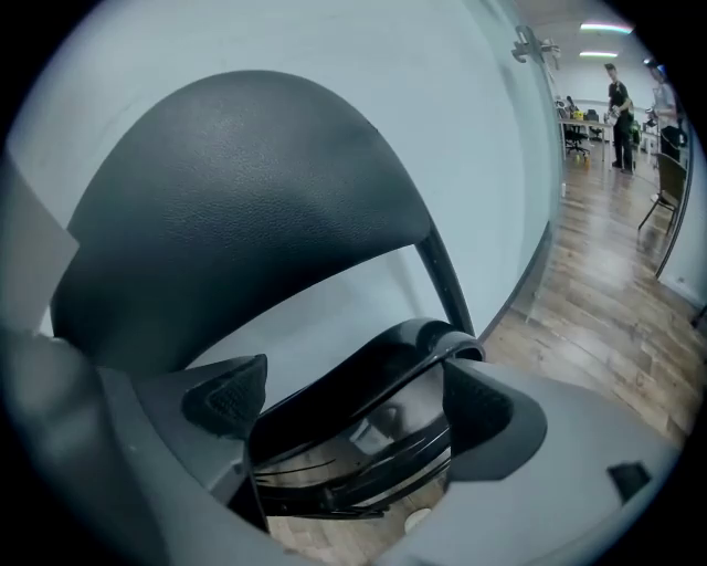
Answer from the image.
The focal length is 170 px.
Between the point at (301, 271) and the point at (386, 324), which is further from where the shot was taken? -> the point at (386, 324)
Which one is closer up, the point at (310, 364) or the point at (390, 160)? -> the point at (390, 160)
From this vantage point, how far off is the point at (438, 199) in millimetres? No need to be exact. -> about 208 millimetres
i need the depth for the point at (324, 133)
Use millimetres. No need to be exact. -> about 76 millimetres
